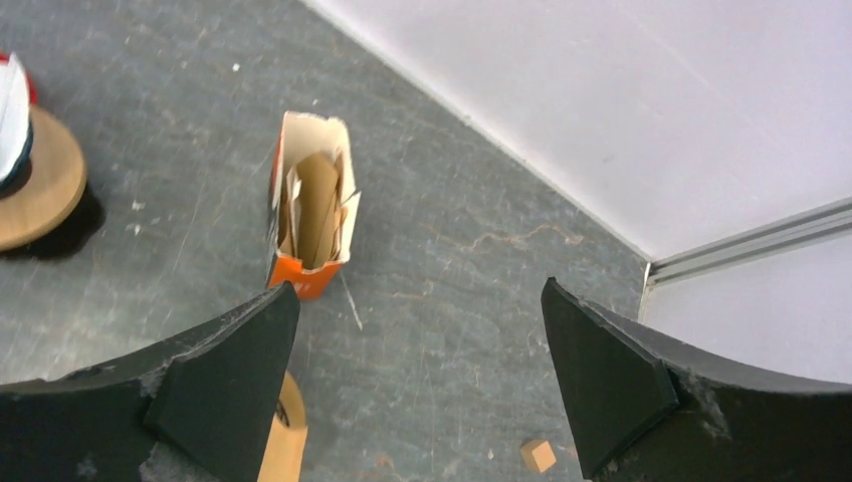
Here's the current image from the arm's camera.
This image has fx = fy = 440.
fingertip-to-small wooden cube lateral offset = 13 cm right
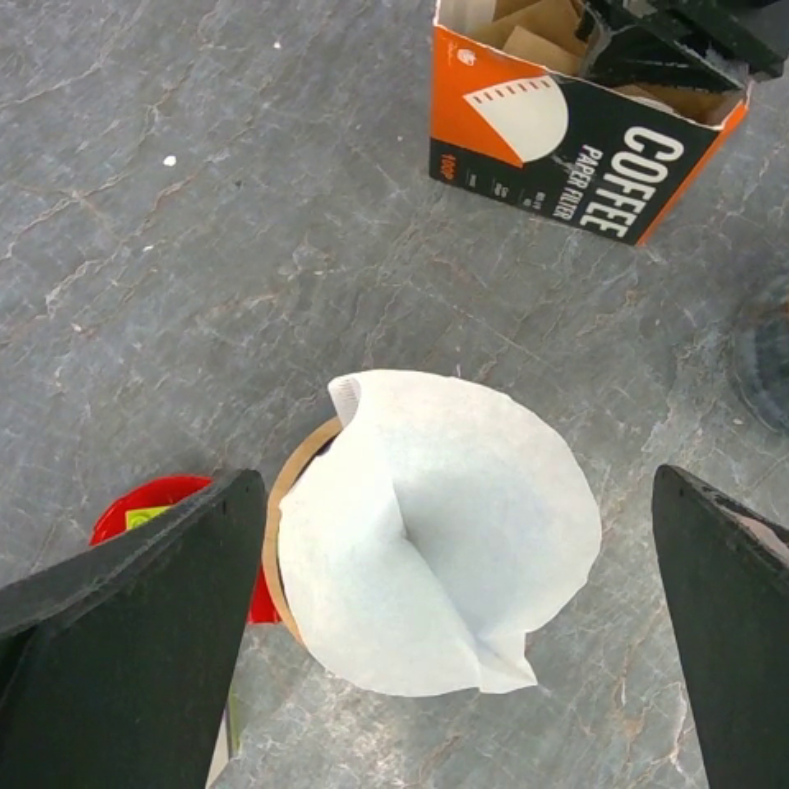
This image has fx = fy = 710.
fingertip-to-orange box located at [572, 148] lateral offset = 6 cm right
